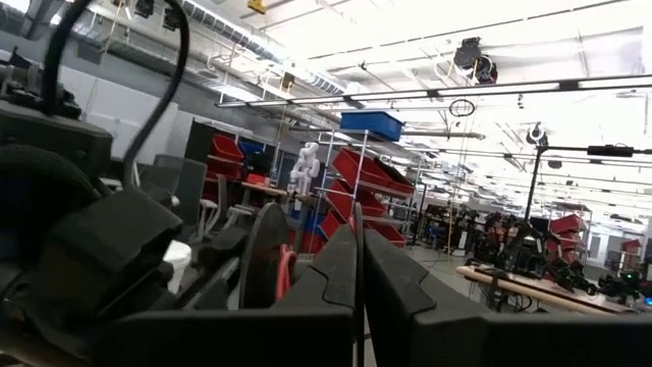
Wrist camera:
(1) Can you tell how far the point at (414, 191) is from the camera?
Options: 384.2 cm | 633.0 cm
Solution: 384.2 cm
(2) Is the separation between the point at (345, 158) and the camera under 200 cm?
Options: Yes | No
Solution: No
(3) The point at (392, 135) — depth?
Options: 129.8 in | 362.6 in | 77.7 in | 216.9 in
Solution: 129.8 in
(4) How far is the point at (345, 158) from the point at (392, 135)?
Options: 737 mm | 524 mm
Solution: 524 mm
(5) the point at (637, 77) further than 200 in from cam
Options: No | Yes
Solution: No
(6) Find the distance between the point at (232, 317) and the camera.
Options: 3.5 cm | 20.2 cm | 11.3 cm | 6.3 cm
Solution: 3.5 cm
